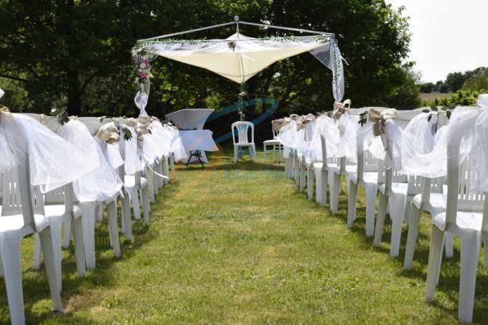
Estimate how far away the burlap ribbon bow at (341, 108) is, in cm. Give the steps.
Endpoints: (332, 116), (351, 101)
Real span ~ 25.3 cm
Apparent span = sqrt((351 - 332)**2 + (116 - 101)**2) = 24 px
Focal length ~ 530 px
Depth = focal length * real span / apparent span = 530 * 25.3 / 24 = 558.7 cm
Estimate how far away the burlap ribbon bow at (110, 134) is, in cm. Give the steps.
Endpoints: (97, 135), (119, 135)
Real span ~ 15.8 cm
Apparent span = 119 - 97 = 22 px
Depth = focal length * real span / apparent span = 530 * 15.8 / 22 = 380.6 cm
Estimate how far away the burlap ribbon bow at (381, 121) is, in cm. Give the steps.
Endpoints: (366, 115), (396, 115)
Real span ~ 22.0 cm
Apparent span = 396 - 366 = 30 px
Depth = focal length * real span / apparent span = 530 * 22.0 / 30 = 388.7 cm
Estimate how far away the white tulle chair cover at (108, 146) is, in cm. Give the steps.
Endpoints: (102, 125), (118, 169)
Real span ~ 34.1 cm
Apparent span = sqrt((118 - 102)**2 + (169 - 125)**2) = 47 px
Depth = focal length * real span / apparent span = 530 * 34.1 / 47 = 384.5 cm
